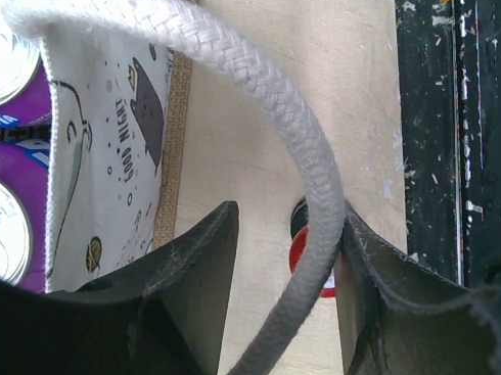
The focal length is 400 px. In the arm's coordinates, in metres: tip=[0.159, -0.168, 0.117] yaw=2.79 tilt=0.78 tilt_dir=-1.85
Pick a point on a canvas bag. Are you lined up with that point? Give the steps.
Canvas bag: at (119, 86)
Going straight down, the gripper lands at: (303, 173)
Offset right in the picture ≈ -0.067 m
Offset up in the picture ≈ 0.047 m
Picture right, in the arm's axes = (cos(yaw), sin(yaw)) = (cos(2.79), sin(2.79)) = (-0.939, 0.344)
Picture up, in the arm's axes = (-sin(yaw), cos(yaw)) = (-0.344, -0.939)
Move = offset right * picture right + offset up * picture up = -0.067 * (-0.939, 0.344) + 0.047 * (-0.344, -0.939) = (0.047, -0.067) m
Goal = tip + move = (0.159, -0.168) + (0.047, -0.067) = (0.206, -0.235) m
Length of the move = sqrt(0.047^2 + (-0.067)^2) = 0.082 m
Lined up (within 0.02 m)? 0.082 >= 0.02, so no
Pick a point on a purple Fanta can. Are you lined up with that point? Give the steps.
Purple Fanta can: at (11, 88)
Going straight down, the gripper lands at: (303, 173)
Offset right in the picture ≈ -0.094 m
Offset up in the picture ≈ 0.044 m
Picture right, in the arm's axes = (cos(yaw), sin(yaw)) = (cos(2.79), sin(2.79)) = (-0.939, 0.344)
Picture up, in the arm's axes = (-sin(yaw), cos(yaw)) = (-0.344, -0.939)
Move = offset right * picture right + offset up * picture up = -0.094 * (-0.939, 0.344) + 0.044 * (-0.344, -0.939) = (0.073, -0.074) m
Goal = tip + move = (0.159, -0.168) + (0.073, -0.074) = (0.232, -0.242) m
Length of the move = sqrt(0.073^2 + (-0.074)^2) = 0.104 m
Lined up (within 0.02 m)? 0.104 >= 0.02, so no
